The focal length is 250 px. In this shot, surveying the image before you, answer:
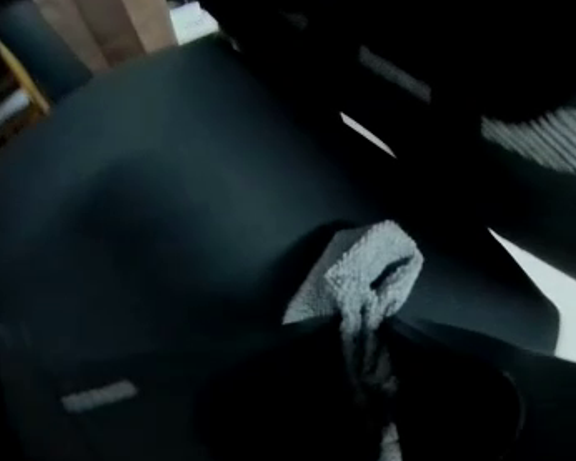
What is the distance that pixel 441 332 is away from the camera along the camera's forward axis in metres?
0.073

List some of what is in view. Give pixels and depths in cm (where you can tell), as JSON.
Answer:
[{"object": "seat", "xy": [137, 248]}, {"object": "grey cloth", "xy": [363, 280], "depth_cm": 10.5}]

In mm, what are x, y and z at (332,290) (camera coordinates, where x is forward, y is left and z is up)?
(105, -18, -25)

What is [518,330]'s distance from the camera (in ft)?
0.339

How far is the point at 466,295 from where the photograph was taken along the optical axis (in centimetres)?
11.9

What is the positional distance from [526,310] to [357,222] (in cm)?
12.2

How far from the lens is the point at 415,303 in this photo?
4.77 inches

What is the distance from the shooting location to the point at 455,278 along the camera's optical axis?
124mm

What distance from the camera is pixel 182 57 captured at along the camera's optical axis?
0.868 feet

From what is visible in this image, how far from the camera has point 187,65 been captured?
252 mm

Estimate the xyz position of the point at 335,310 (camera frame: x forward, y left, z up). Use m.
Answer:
(0.106, -0.019, -0.034)

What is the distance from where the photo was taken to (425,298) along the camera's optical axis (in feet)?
0.399

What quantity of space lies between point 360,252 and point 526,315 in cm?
11.7
